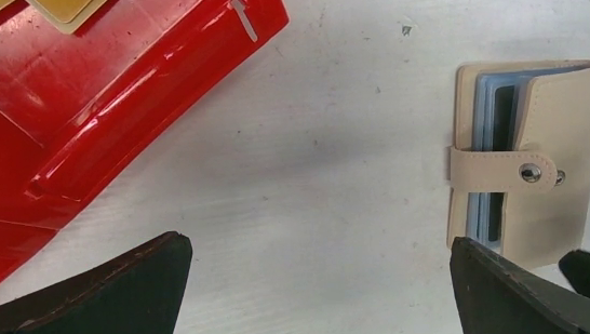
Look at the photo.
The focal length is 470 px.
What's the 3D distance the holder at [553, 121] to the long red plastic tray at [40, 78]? 23.6 cm
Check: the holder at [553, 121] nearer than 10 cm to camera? no
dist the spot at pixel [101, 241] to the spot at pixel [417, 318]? 18.0 cm
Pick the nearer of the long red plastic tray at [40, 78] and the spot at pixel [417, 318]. the long red plastic tray at [40, 78]
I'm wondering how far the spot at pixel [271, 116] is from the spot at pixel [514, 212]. 13.7 cm
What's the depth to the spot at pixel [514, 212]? 23.9 cm
